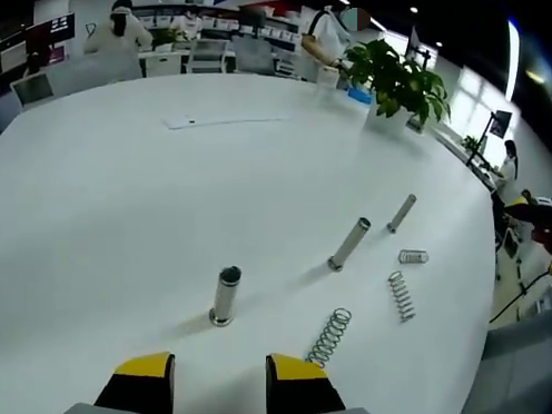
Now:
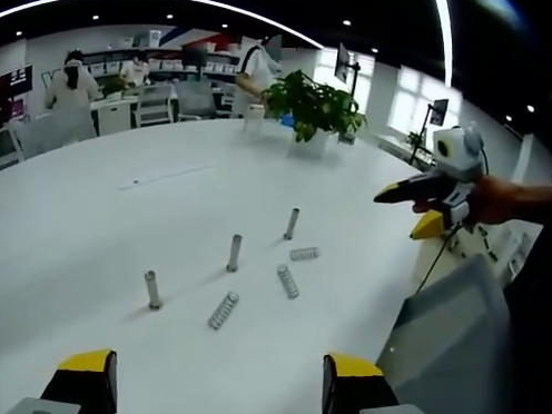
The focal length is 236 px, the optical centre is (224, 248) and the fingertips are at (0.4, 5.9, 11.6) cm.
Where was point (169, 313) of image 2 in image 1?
[244, 330]
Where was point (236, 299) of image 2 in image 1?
[347, 318]
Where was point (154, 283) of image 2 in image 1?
[232, 289]
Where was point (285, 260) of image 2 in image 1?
[394, 263]
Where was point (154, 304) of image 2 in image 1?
[218, 316]
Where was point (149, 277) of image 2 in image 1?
[229, 280]
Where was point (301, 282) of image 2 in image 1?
[414, 297]
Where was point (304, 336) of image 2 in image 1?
[427, 380]
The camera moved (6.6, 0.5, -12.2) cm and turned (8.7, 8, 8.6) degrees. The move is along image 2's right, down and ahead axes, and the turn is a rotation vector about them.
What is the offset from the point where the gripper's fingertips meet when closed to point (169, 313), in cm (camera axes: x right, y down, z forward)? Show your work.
Match in image 1: (244, 330)
Lens distortion: small
Without the rotation = (244, 330) rotated by (-8.7, -8, -8.6) degrees = (227, 370)
Disparity in x = 227 - 169 = 58 px
Pixels from centre = 227 - 224 = 3 px
Depth = (focal length * move right - pixels from centre * move ahead) / disparity = (236 * 6.6 - 3 * (-12.2)) / 58 = (1557.6 - (-36.6)) / 58 = 1594.2 / 58 = 27.5 cm
Right of the camera: about -6.7 cm
Down from the camera: about 7.9 cm
From the fingertips = (right, down, depth) - fingertips = (-6.7, 7.9, 27.5) - (0.4, 5.9, 11.6) = (-7.1, 2.0, 15.9) cm
Would the fingertips close on that exact spot? no
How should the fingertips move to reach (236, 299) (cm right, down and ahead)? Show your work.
Match in image 1: (347, 318)
Lens distortion: too large to triangulate
Depth by eye: about 28.9 cm
Right of the camera: about 1.5 cm
Down from the camera: about 6.4 cm
From the fingertips = (right, down, depth) - fingertips = (1.5, 6.4, 28.9) - (0.4, 5.9, 11.6) = (1.1, 0.5, 17.3) cm
Would the fingertips close on that exact spot? no
